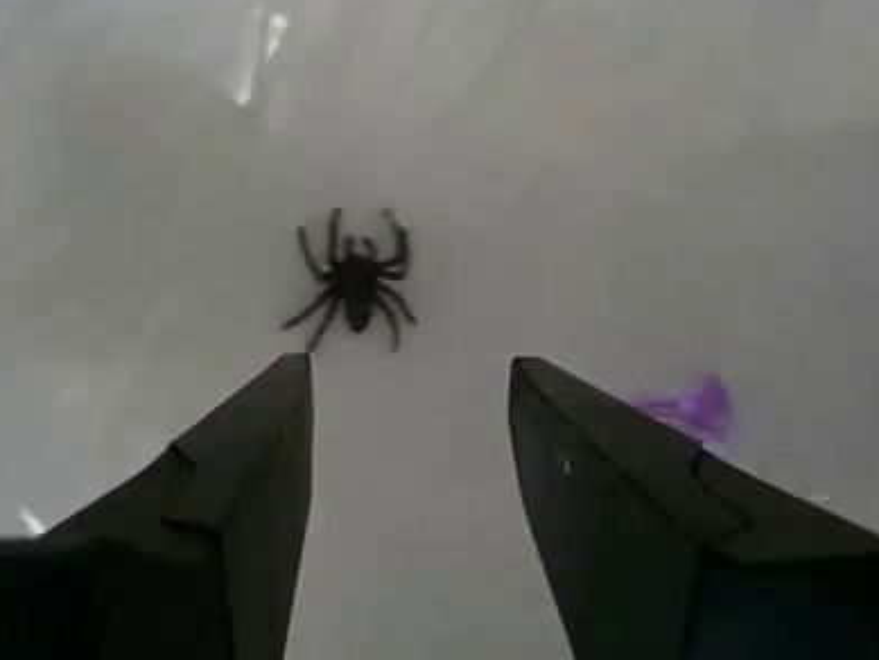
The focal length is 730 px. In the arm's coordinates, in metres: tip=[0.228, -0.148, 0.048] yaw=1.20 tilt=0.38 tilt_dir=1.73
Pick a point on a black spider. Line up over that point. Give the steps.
Black spider: pixel (353, 276)
Where the gripper would land: (317, 313)
Gap right in the image ≈ 0.008 m
Gap up in the image ≈ 0.007 m
Image right, in the arm's axes = (cos(yaw), sin(yaw)) = (cos(1.20), sin(1.20)) = (0.362, 0.932)
Image up, in the arm's axes = (-sin(yaw), cos(yaw)) = (-0.932, 0.362)
Move = gap right * image right + gap up * image up = 0.008 * (0.362, 0.932) + 0.007 * (-0.932, 0.362) = (-0.004, 0.010) m
Target = tip + move = (0.228, -0.148) + (-0.004, 0.010) = (0.224, -0.138) m
Length of the move = sqrt((-0.004)^2 + 0.010^2) = 0.011 m
Lined up already (within 0.02 m)? 0.011 < 0.02, so yes
